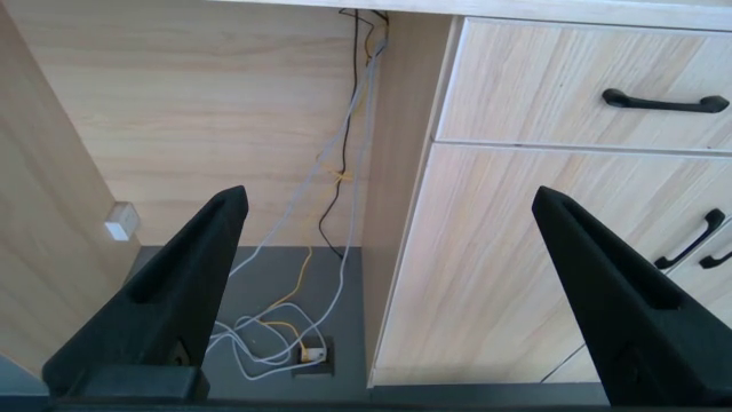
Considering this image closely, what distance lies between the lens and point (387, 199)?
700 mm

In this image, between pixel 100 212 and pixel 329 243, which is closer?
pixel 100 212

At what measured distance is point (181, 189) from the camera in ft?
3.643

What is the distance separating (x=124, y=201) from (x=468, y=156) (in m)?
1.083

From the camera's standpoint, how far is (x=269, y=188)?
1.112 m

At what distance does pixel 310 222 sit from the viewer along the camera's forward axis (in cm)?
121.8

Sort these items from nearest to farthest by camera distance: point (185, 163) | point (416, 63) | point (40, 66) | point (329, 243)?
point (416, 63), point (40, 66), point (185, 163), point (329, 243)

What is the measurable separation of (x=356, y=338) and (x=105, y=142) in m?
0.846

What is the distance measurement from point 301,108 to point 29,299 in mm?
716

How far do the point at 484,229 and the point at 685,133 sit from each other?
23.8cm

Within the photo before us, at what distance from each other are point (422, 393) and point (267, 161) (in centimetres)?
70.6

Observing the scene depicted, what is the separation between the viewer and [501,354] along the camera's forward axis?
2.740 feet

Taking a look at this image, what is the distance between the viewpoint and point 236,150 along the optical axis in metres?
1.013

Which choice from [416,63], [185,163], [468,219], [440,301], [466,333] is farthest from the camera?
[185,163]

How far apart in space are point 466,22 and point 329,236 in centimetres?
98.1

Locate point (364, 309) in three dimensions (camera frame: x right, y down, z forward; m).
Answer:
(-0.009, 0.264, 1.170)

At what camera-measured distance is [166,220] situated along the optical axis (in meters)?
1.199

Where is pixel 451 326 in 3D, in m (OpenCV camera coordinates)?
(0.158, 0.198, 0.737)

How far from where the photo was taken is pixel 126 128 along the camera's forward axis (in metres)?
0.960

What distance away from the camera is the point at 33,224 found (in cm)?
83.5

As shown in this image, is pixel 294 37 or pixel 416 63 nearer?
pixel 416 63

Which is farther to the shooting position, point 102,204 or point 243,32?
point 102,204

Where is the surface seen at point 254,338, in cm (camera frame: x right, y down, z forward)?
(-31.9, 32.8, 110.4)
